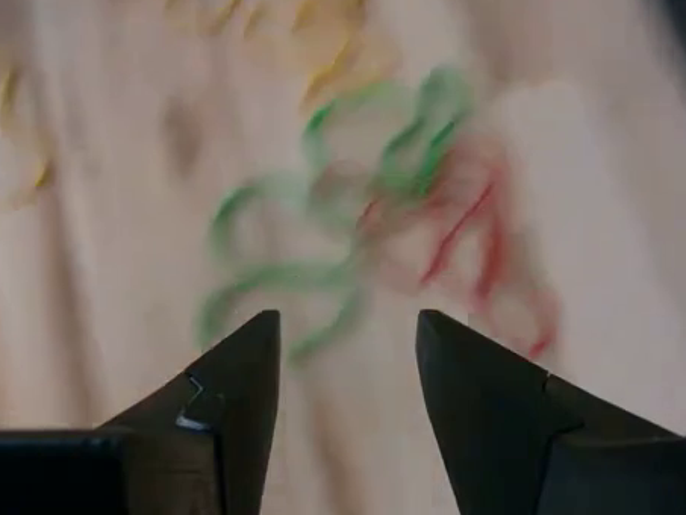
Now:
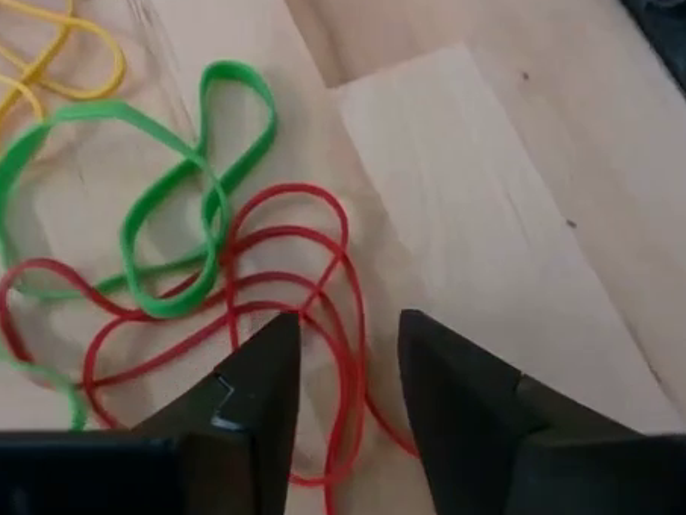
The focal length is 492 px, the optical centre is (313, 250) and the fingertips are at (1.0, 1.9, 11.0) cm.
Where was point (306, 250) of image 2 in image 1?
[477, 178]
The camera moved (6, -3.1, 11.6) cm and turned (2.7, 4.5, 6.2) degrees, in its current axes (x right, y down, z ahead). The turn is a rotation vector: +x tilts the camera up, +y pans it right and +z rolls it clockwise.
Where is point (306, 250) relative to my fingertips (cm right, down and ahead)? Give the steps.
In image 1: (477, 178)
Lens distortion: small
Corrected for the turn = (477, 178) rotated by (-2.7, -4.5, -6.2) degrees = (427, 188)
Parallax in x = 427 - 306 = 121 px
Pixels from centre = 427 - 313 = 114 px
Depth = (focal length · move right - pixels from centre · move ahead) / parallax = (492 · 6 - 114 · 11.6) / 121 = (2952 - 1322.4) / 121 = 1629.6 / 121 = 13.5 cm
Right of the camera = (x - centre x) · depth / focal length = (306 - 313) · 13.5 / 492 = -0.2 cm
Down from the camera = (y - centre y) · depth / focal length = (250 - 250) · 13.5 / 492 = 0.0 cm
Offset = (right, down, depth) - fingertips = (-0.2, 0.0, 13.5) - (1.0, 1.9, 11.0) = (-1.2, -1.9, 2.5) cm
Between the fingers? no
